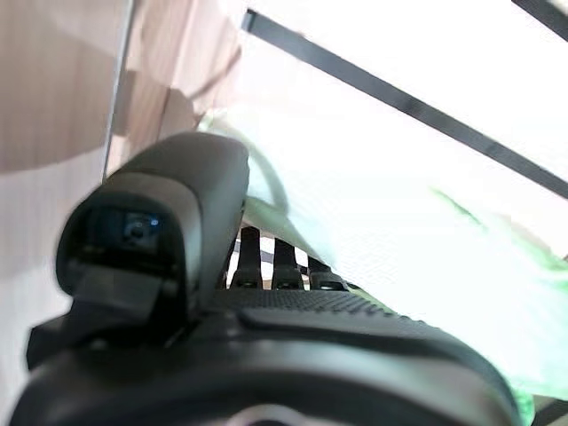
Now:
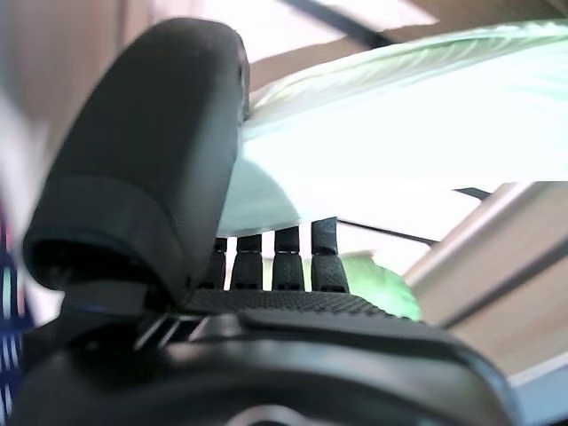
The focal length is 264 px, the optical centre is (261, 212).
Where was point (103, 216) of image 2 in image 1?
moved
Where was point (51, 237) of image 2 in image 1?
on the gripper
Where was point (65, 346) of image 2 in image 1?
on the gripper
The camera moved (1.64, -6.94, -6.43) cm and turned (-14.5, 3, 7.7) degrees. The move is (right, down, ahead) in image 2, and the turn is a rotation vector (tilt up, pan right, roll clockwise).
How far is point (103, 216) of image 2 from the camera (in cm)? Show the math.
Same point in image 1: it moved, so can't triangulate
Estimated depth ≈ 4.8 cm
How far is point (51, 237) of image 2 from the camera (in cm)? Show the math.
Same point in image 1: it moves with the camera, so can't triangulate
Estimated depth ≈ 4.6 cm
